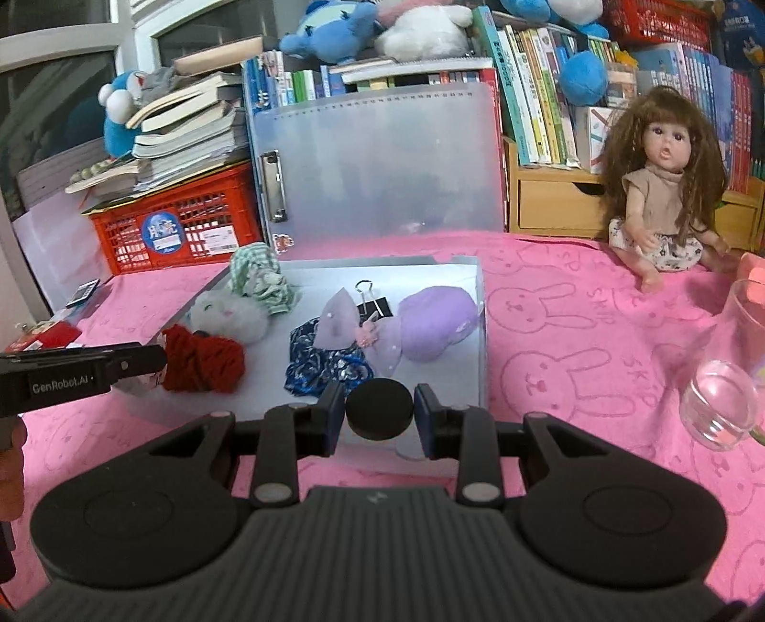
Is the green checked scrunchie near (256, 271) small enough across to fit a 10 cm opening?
yes
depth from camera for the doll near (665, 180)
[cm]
31.2 cm.
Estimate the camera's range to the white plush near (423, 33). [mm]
Looks like 394 mm.
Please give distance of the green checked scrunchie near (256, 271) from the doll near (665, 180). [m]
Around 0.500 m.
